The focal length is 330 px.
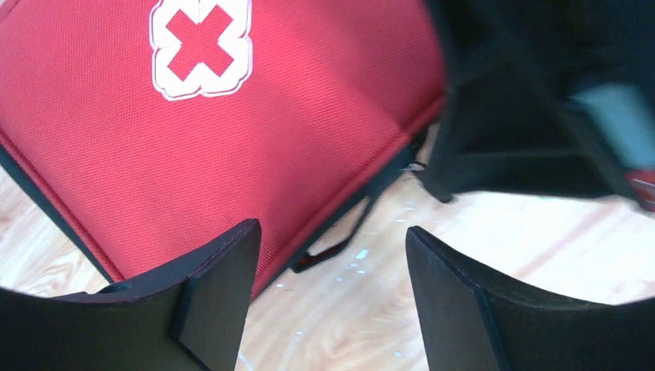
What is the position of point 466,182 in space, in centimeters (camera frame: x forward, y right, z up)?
(14.7, 5.9, 0.3)

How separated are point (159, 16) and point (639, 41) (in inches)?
7.74

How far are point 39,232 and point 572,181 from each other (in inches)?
15.90

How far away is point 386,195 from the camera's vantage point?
0.250 meters

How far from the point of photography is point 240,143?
0.162 meters

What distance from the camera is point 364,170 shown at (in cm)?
15.4

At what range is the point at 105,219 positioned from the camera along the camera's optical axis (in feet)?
0.597

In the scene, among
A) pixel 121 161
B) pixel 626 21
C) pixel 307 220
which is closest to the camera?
pixel 626 21

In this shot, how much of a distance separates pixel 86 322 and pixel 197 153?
128 millimetres

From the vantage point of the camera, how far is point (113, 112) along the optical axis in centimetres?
17.9

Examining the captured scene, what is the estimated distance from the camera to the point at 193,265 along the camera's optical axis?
0.092 meters

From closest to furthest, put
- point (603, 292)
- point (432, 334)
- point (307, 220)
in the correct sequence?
point (432, 334), point (307, 220), point (603, 292)

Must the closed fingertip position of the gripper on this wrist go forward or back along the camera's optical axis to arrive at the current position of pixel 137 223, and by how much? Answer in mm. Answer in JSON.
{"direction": "forward", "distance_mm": 29}

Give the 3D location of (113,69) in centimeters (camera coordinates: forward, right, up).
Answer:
(17.9, -12.0, 6.5)

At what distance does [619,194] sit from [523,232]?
151 millimetres

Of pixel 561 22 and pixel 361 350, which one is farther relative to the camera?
pixel 361 350

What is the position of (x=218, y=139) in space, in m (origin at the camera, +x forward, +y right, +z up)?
(0.164, -0.057, 0.024)

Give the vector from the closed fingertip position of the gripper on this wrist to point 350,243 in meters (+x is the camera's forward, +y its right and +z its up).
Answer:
(0.106, 0.014, -0.023)

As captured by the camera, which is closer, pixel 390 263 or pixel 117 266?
pixel 117 266

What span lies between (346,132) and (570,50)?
0.304 feet

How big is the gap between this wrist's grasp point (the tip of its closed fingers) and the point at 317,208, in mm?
14

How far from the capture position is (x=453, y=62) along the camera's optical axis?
90 mm

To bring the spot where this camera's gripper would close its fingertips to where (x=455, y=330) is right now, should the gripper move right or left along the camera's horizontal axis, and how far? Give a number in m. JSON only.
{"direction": "right", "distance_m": 0.032}

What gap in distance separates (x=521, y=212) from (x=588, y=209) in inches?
1.69

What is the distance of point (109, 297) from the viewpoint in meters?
0.062

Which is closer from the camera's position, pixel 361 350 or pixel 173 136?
pixel 173 136

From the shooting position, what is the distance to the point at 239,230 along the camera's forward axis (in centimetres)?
12.8
